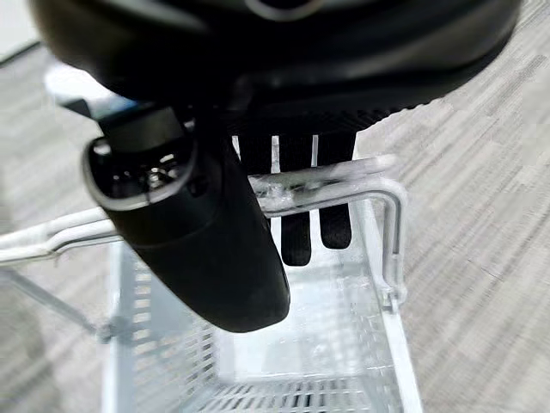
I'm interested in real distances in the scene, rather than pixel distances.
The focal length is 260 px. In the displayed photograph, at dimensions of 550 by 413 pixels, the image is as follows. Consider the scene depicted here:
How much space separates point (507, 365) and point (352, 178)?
646mm

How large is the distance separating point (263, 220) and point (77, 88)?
0.050 metres

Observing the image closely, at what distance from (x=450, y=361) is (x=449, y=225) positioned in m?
0.318

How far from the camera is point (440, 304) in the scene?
563mm

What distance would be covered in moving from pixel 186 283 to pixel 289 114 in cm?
4.9

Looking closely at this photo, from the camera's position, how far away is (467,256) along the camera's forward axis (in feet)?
1.992

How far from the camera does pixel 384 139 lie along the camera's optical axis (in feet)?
2.889

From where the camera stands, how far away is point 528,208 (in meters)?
0.641

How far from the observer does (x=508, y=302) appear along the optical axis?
0.538m

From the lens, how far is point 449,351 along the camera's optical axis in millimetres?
513

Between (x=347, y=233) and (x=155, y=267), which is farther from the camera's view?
(x=347, y=233)

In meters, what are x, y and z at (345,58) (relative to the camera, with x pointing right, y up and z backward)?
(0.013, 0.029, -0.047)

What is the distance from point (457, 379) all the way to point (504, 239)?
344 millimetres

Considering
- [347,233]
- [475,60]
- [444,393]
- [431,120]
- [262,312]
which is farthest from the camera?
[431,120]

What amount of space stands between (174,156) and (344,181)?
55mm

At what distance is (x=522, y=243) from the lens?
59.7cm

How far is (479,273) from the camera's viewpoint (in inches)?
22.90

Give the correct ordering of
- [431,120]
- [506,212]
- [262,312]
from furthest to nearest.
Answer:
[431,120], [506,212], [262,312]

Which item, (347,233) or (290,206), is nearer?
(290,206)

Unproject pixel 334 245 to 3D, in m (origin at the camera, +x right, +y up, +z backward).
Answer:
(0.031, -0.016, -0.132)

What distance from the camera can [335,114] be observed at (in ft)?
0.199

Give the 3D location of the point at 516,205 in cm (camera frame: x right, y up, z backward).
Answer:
(61.6, 2.3, -65.5)

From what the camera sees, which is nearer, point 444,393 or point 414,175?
point 444,393
